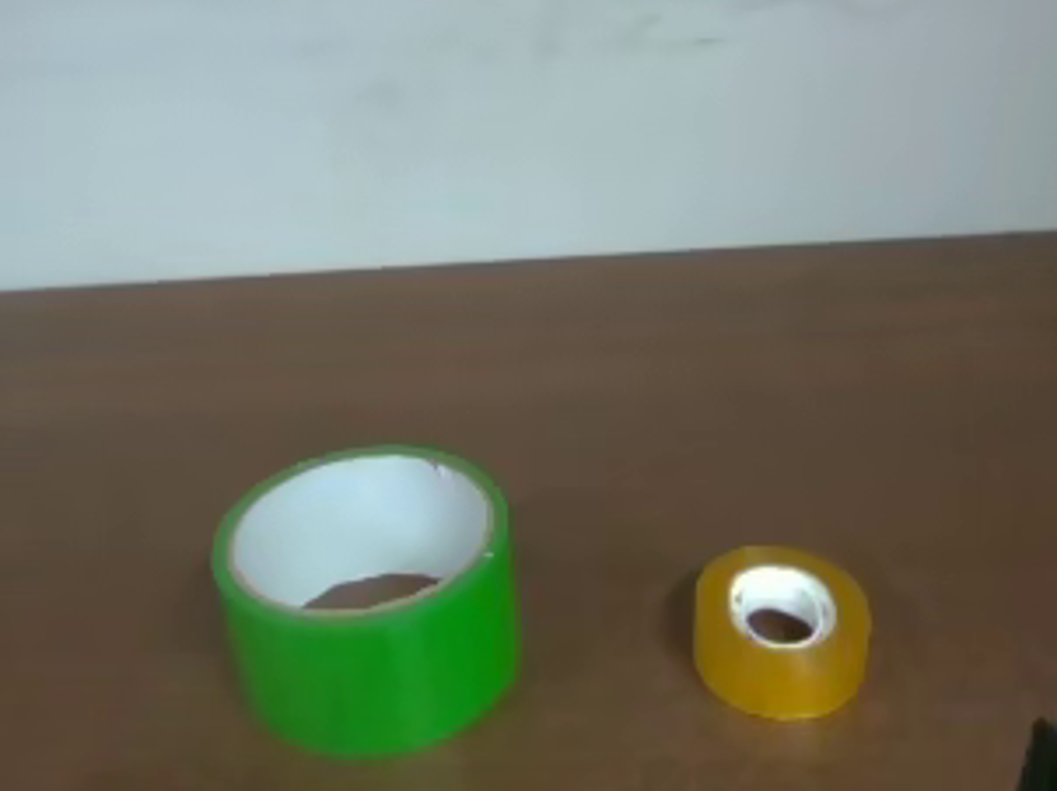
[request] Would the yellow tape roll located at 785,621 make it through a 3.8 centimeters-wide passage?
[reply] No
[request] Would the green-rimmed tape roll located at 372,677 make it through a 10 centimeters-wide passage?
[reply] Yes
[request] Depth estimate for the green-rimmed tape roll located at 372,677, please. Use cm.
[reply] 31.4 centimeters.
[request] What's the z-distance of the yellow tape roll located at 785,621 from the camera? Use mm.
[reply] I'd estimate 358 millimeters.
